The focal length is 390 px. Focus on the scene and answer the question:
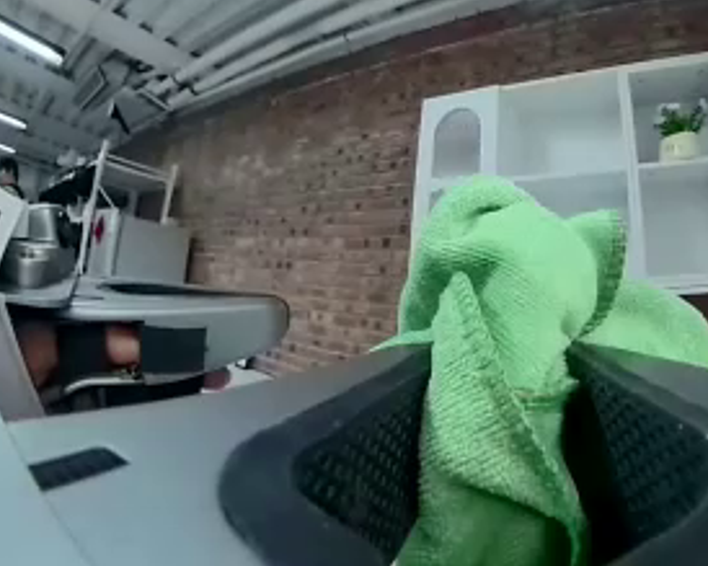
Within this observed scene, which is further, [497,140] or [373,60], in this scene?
[373,60]

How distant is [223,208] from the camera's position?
2734mm

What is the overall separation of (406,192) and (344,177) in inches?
16.22

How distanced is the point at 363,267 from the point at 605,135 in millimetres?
1183

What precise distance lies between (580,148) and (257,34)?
6.124 feet

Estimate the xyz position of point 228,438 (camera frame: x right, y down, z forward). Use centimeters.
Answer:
(-2.2, 2.6, 7.2)

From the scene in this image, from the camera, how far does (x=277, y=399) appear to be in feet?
0.28

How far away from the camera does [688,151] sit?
27.34 inches

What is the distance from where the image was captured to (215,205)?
280.7 centimetres

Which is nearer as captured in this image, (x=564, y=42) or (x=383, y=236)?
(x=564, y=42)

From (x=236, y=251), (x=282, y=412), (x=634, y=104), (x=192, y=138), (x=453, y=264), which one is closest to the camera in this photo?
(x=282, y=412)

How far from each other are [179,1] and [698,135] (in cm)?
306.6

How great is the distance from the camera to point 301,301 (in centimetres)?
210.8

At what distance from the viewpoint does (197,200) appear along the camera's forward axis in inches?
118.18

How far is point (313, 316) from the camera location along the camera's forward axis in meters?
2.04

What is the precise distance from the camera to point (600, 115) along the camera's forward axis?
3.444ft

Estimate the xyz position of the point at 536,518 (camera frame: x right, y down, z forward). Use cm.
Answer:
(4.1, 6.5, 9.4)

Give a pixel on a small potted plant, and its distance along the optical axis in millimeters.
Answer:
(678, 125), 719 millimeters

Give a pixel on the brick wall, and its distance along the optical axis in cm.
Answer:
(308, 205), 213.2 cm
